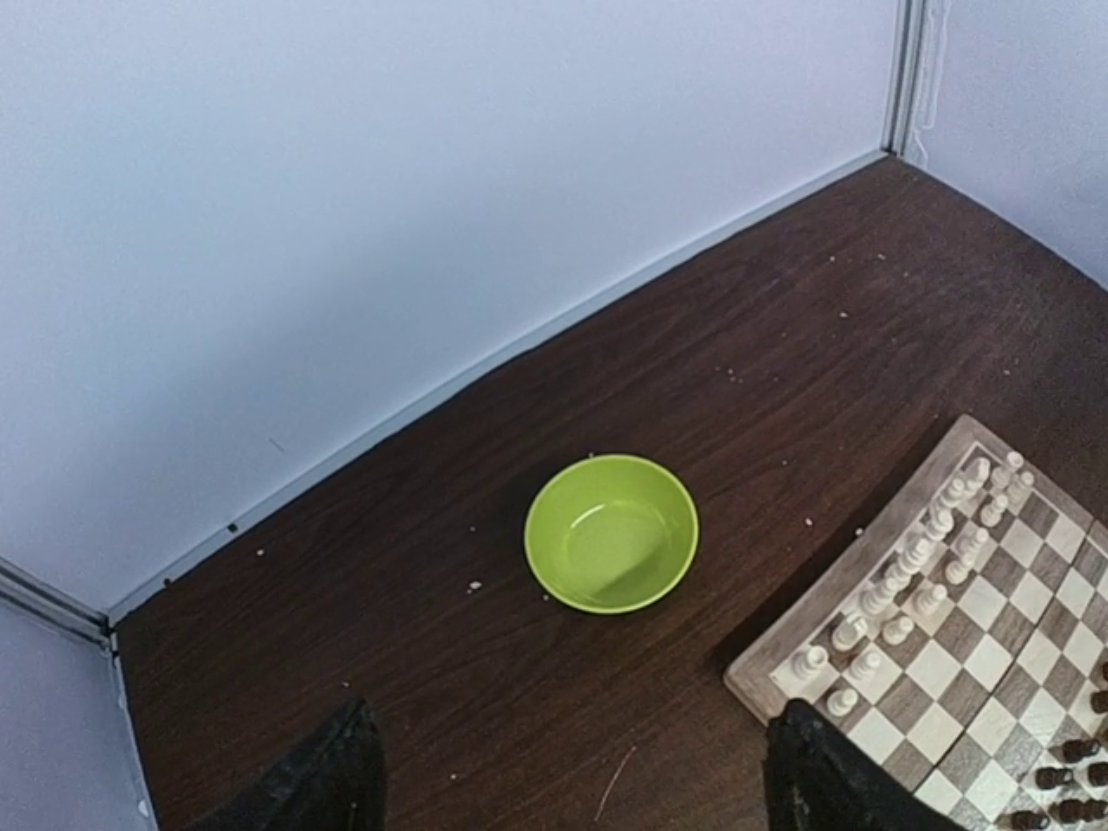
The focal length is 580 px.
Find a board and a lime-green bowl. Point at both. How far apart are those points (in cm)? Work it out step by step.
Board: pixel (972, 705), depth ≈ 28.0 cm
Lime-green bowl: pixel (613, 528), depth ≈ 41.3 cm
Offset across the image ≈ 24.5 cm
Depth offset = 41.3 - 28.0 = 13.3 cm
Total distance = sqrt(offset across the image^2 + depth offset^2) = sqrt(24.5^2 + 13.3^2) = 27.9 cm
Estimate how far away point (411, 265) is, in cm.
45.7
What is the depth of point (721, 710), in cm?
34.0
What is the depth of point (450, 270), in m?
0.483
